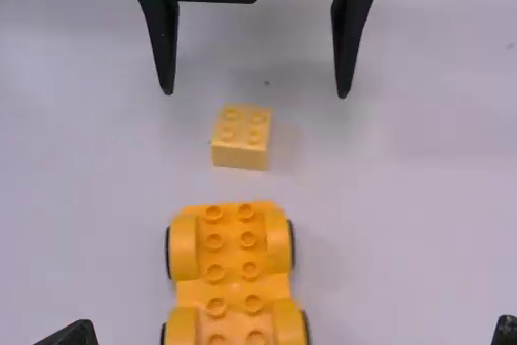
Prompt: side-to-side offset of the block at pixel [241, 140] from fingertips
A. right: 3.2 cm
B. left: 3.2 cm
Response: B.

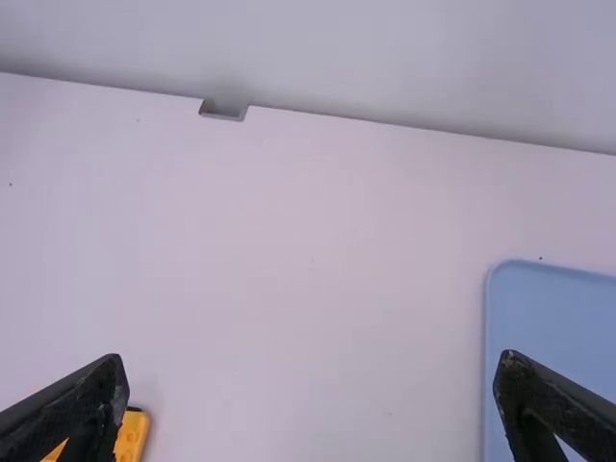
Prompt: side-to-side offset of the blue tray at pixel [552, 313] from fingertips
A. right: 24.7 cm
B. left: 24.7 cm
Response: A.

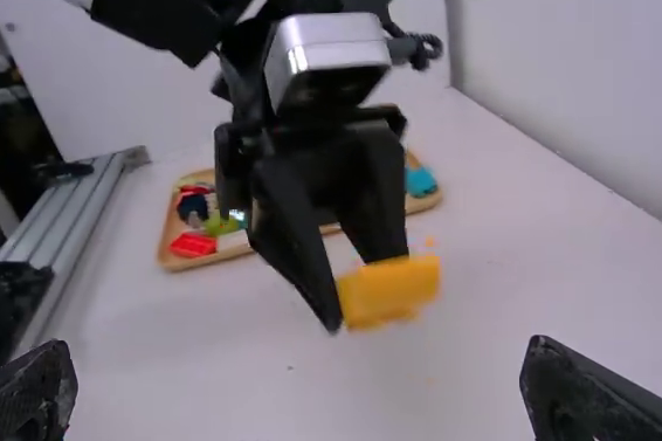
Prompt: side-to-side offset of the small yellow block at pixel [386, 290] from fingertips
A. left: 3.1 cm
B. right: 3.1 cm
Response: B.

